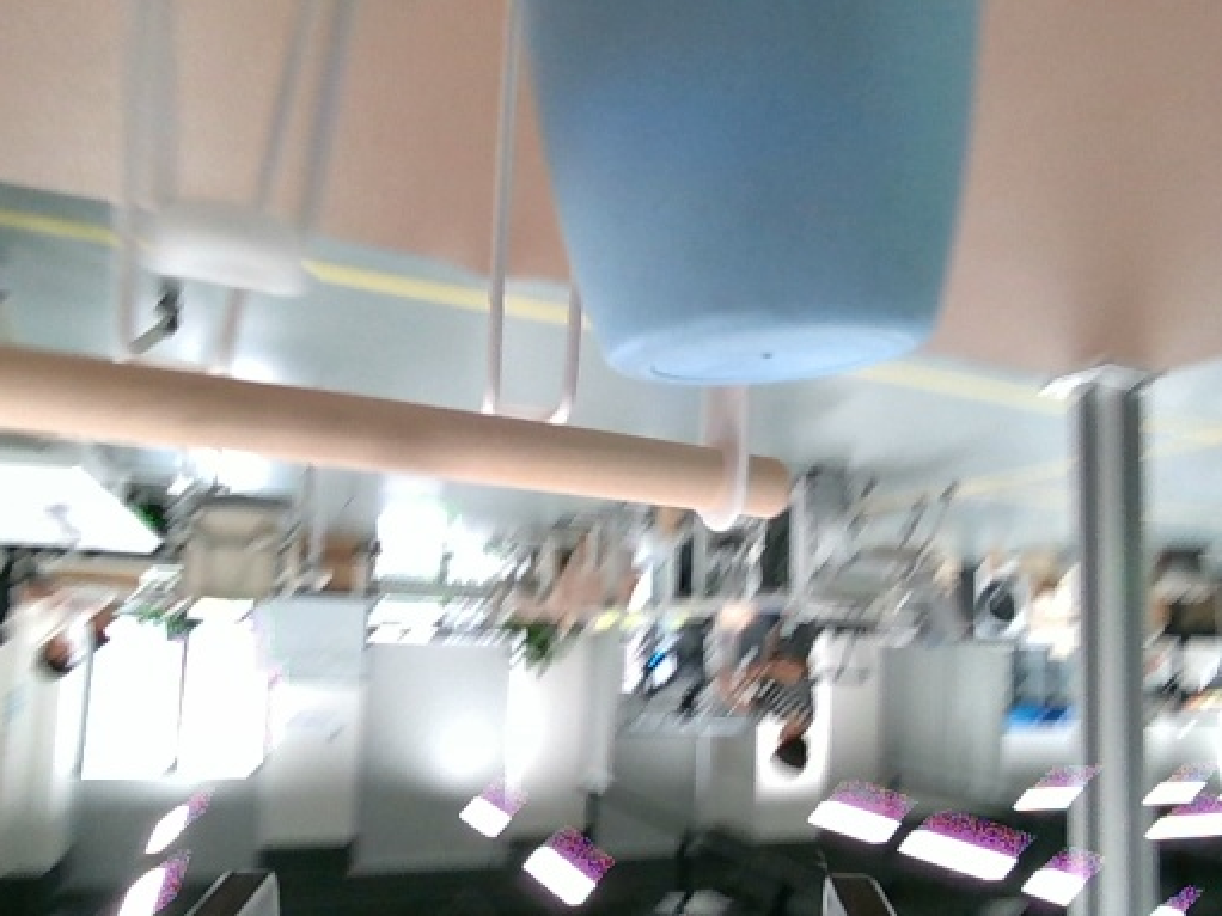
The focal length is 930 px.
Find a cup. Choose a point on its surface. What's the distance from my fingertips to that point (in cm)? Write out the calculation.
Where the fingertips would meet: pixel (556, 894), depth ≈ 16.4 cm
Cup: pixel (749, 161), depth ≈ 13.4 cm
Ahead = object depth − fingertip depth = 13.4 − 16.4 = -3.0 cm
Right of the fingertips ≈ 3.0 cm
Down from the fingertips ≈ -11.8 cm
Distance = √(ahead² + right² + down²) = √((-3.0)² + 3.0² + (-11.8)²) = 12.5 cm
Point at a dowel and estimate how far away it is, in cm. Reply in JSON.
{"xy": [300, 417], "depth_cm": 16.6}
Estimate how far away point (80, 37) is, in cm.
29.9
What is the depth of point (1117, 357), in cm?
65.3
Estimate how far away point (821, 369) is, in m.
0.15
